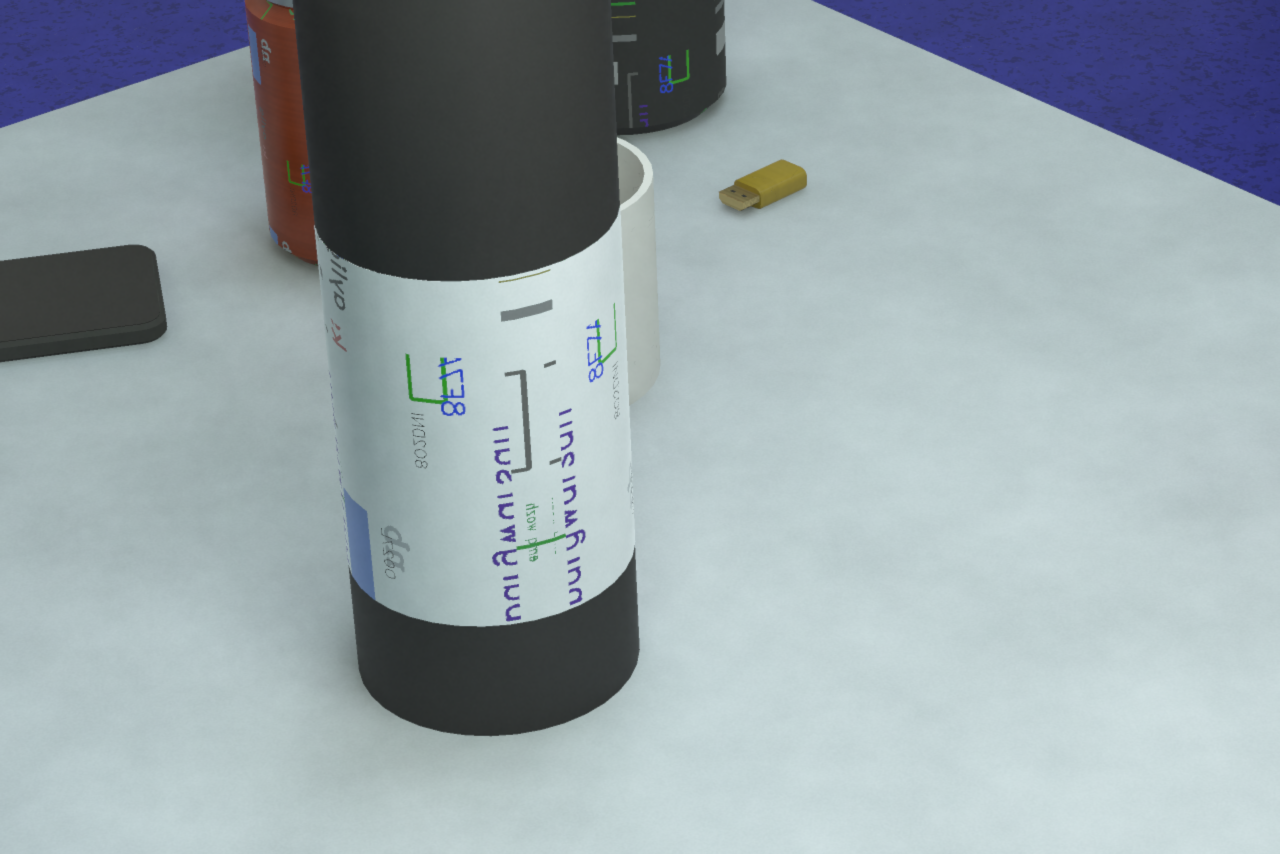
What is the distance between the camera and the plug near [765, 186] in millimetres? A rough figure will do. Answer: 1256 mm.
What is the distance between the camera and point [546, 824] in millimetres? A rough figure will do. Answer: 927 mm.
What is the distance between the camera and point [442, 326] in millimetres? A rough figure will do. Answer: 894 mm.
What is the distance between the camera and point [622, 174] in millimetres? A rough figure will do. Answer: 1143 mm.
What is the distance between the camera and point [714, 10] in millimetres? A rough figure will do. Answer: 1313 mm.
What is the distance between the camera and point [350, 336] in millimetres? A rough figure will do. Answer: 913 mm.
